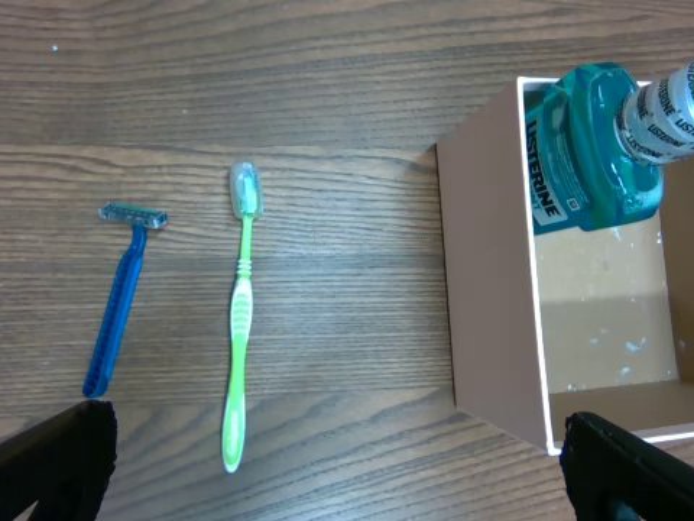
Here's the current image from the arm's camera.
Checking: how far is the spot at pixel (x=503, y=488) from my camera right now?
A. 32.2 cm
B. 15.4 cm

A

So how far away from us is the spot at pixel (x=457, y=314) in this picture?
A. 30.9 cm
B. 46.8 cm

A

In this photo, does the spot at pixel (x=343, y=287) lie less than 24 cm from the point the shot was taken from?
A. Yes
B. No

B

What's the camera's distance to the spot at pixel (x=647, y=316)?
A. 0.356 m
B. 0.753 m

A

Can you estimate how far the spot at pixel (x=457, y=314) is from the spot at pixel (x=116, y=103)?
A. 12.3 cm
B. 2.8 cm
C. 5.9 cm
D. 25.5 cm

D

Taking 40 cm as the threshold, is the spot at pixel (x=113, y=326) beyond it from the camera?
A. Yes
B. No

B

